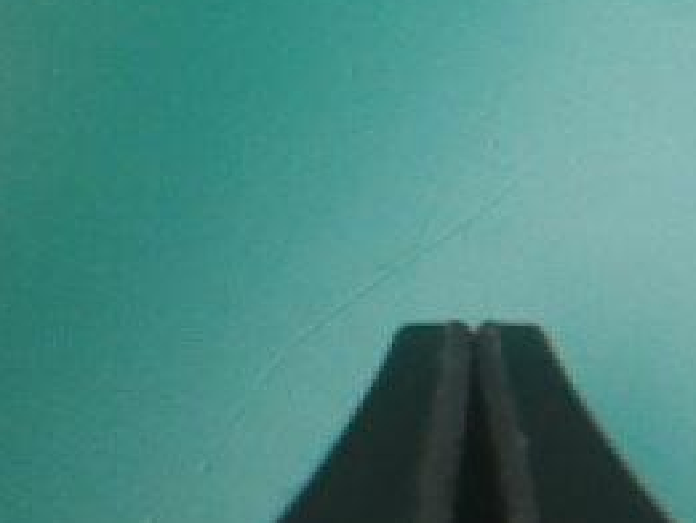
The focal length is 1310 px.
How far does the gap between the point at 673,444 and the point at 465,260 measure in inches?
2.41

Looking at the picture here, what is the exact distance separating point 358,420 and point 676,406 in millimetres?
208

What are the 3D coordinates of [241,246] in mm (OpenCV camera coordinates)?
(-25, -4, 316)

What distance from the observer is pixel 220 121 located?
0.319m

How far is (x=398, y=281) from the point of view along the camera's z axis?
1.014 ft

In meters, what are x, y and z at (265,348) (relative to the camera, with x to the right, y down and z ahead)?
(-0.019, 0.020, 0.313)

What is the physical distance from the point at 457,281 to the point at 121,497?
0.294ft

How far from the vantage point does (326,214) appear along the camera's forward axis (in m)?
0.313

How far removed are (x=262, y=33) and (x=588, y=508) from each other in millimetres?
244

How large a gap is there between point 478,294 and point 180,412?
73 millimetres

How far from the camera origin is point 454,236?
30.8 cm

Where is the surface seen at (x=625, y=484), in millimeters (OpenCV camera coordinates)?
(19, 15, 92)

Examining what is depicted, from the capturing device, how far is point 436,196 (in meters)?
0.309

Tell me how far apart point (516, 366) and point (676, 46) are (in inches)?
8.26

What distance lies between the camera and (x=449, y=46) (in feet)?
1.021

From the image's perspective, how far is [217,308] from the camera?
12.43 inches

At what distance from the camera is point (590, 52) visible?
30.5 cm

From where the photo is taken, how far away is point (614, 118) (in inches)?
11.91
